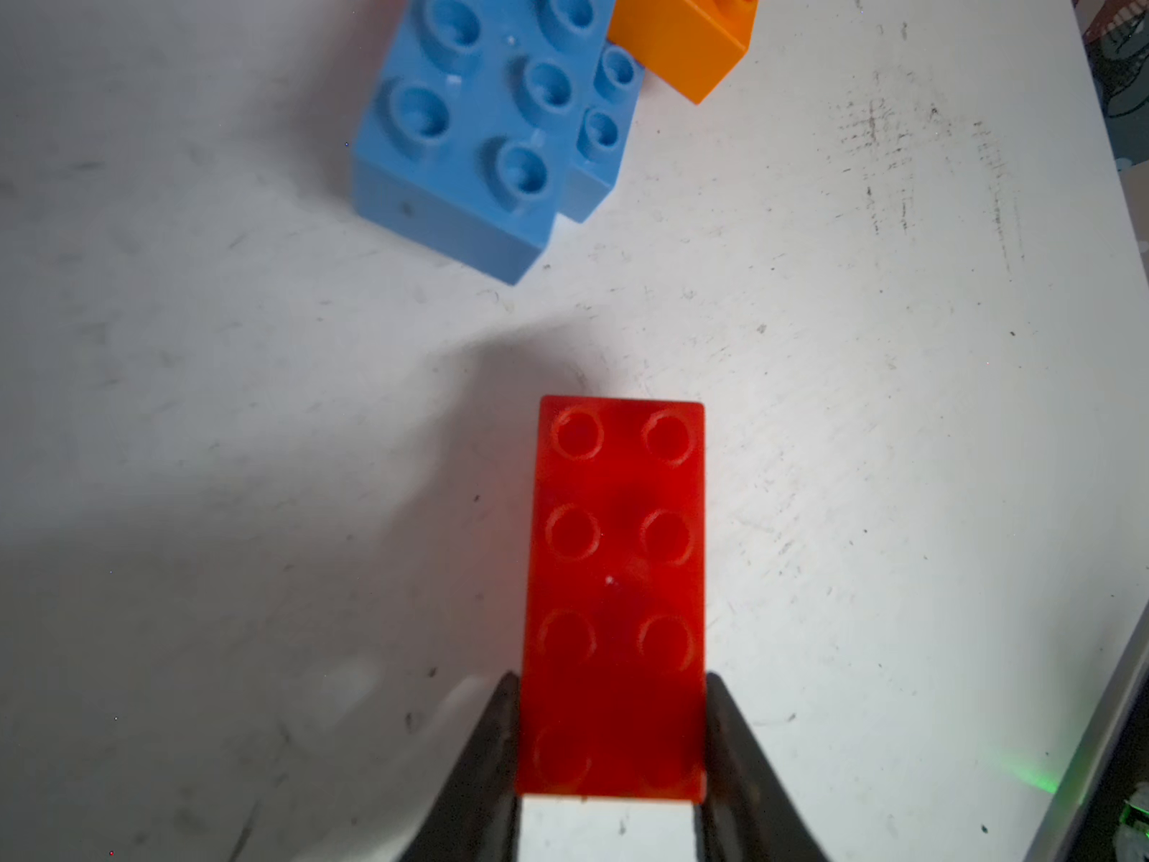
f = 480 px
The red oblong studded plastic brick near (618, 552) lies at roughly 0.085 m from the camera.
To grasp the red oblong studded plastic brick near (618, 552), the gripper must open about 0.030 m.
